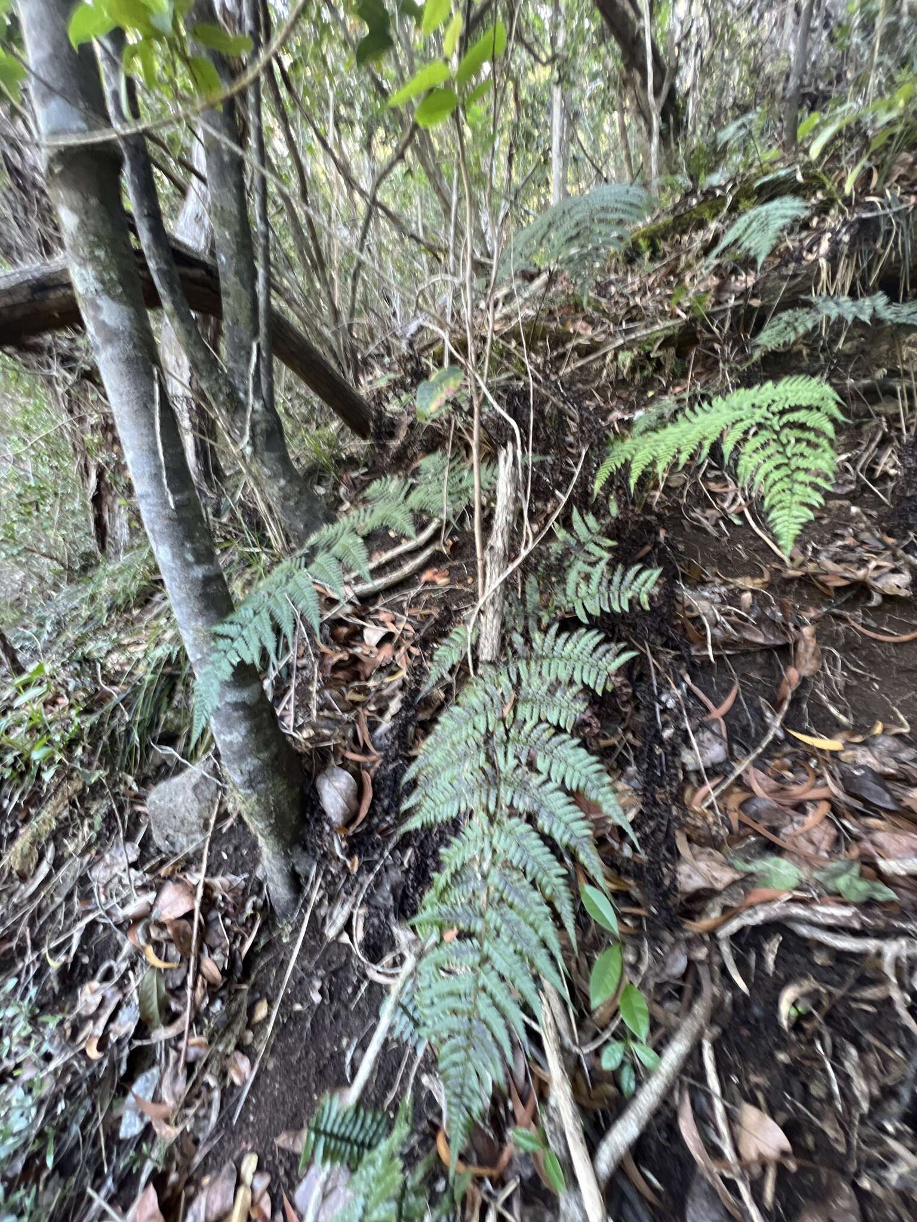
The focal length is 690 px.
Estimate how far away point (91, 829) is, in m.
1.014
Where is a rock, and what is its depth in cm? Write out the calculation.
Pixel: (182, 809)
Edges: (163, 851), (200, 769)
Size in the image = √((200 - 163)² + (851 - 769)²) = 90 px
Actual size ≈ 12.2 cm
Depth = focal length · actual size / size in the image = 690 · 12.2 / 90 = 93.5 cm
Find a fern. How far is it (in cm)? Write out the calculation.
Pixel: (502, 853)
Edges: (455, 1161), (554, 626)
Size in the image = √((554 - 455)² + (1161 - 626)²) = 544 px
Actual size ≈ 49.7 cm
Depth = focal length · actual size / size in the image = 690 · 49.7 / 544 = 63.0 cm
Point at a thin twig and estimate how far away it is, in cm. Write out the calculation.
Pixel: (279, 995)
Edges: (235, 1122), (320, 875)
Size in the image = √((320 - 235)² + (1122 - 875)²) = 261 px
Actual size ≈ 30.4 cm
Depth = focal length · actual size / size in the image = 690 · 30.4 / 261 = 80.4 cm
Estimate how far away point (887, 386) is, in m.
1.049
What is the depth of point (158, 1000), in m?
0.811
